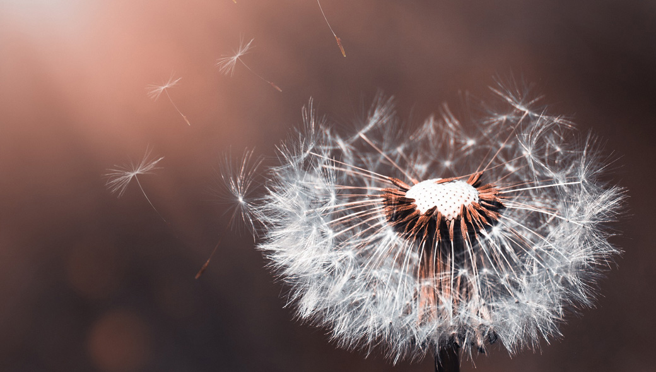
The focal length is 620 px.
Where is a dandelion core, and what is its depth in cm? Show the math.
Pixel: (441, 208)
Opposite edges: (385, 210), (502, 205)
Size in the image = √((502 − 385)² + (210 − 205)²) = 117 px
True size ≈ 1.3 cm
Distance = focal length × true size / size in the image = 620 × 1.3 / 117 = 6.9 cm
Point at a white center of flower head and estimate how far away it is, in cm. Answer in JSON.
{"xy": [443, 196], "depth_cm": 6.9}
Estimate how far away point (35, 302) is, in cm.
8.7
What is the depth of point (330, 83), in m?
0.099
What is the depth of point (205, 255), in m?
0.095
